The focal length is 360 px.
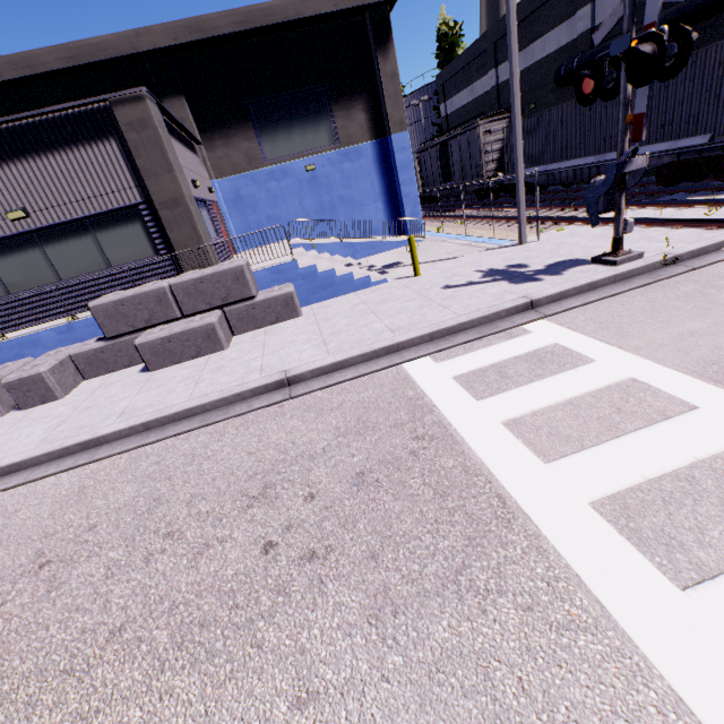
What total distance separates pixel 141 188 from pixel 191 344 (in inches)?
214

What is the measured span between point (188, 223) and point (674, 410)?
1208 centimetres

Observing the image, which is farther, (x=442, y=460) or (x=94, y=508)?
(x=94, y=508)

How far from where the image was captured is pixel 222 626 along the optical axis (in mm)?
3025

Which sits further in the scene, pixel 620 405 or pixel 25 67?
pixel 25 67

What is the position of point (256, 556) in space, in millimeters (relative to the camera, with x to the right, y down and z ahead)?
(-1045, 1918, 3578)

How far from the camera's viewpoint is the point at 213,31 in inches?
595

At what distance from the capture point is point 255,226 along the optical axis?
750 inches

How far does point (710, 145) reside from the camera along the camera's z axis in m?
11.5

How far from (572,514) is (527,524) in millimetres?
402

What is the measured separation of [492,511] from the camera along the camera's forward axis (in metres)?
3.39

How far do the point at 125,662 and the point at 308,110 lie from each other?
21.0 m

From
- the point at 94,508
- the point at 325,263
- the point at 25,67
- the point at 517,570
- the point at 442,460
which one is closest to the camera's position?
the point at 517,570

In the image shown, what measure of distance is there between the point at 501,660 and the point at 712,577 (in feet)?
5.19

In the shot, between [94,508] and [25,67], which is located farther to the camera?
[25,67]

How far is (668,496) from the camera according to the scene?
312 cm

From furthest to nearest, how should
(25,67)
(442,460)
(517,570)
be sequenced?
(25,67) > (442,460) > (517,570)

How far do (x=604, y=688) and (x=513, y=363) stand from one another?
4.13 meters

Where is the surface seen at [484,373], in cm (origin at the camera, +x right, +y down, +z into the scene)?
(190, 18, 561)

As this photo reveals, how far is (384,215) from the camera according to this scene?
66.3 ft

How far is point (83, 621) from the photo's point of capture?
3381 millimetres

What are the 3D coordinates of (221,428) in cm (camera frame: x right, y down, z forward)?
(-236, 111, 607)

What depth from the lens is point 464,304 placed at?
25.7ft
